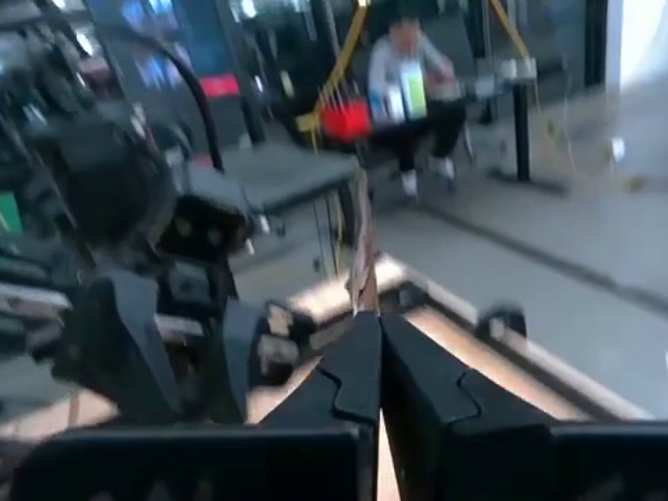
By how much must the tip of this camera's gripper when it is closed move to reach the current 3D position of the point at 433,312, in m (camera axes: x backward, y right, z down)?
(-0.573, 0.139, 0.075)

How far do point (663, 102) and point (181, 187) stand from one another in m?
5.10

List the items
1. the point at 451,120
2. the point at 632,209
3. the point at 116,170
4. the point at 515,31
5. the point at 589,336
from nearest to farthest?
the point at 116,170 < the point at 589,336 < the point at 632,209 < the point at 451,120 < the point at 515,31

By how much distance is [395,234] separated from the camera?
3.04 meters

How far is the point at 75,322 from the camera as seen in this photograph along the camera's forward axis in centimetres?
20.4

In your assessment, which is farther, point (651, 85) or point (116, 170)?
point (651, 85)

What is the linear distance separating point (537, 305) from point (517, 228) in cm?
80.0

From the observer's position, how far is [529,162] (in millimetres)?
3260

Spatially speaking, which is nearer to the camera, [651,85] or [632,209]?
[632,209]

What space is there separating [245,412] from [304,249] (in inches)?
109.40

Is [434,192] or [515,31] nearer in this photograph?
[434,192]

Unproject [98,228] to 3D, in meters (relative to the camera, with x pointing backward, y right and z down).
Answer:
(-0.271, -0.141, -0.013)

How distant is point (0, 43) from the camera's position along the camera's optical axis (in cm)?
288.2

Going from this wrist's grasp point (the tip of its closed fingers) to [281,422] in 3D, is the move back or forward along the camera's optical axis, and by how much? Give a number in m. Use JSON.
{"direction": "back", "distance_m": 0.052}

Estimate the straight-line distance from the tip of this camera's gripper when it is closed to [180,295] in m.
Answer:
0.17

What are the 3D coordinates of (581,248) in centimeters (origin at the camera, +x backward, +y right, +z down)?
(-234.4, 130.2, -1.1)

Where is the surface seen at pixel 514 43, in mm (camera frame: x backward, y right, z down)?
(-4073, 1649, -1891)

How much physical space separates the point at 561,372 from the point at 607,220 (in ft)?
7.98

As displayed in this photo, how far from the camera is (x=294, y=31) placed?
336.5 centimetres

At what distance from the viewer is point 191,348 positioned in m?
0.25

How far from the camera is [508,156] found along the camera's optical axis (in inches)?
149.41

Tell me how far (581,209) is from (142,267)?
2.98 meters

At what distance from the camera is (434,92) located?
8.367 feet

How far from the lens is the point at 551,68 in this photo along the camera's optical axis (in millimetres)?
2662

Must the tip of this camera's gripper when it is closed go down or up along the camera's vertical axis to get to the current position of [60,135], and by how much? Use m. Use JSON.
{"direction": "up", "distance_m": 0.083}

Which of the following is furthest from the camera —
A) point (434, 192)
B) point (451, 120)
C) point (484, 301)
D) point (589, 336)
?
point (434, 192)

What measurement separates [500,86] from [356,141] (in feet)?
3.16
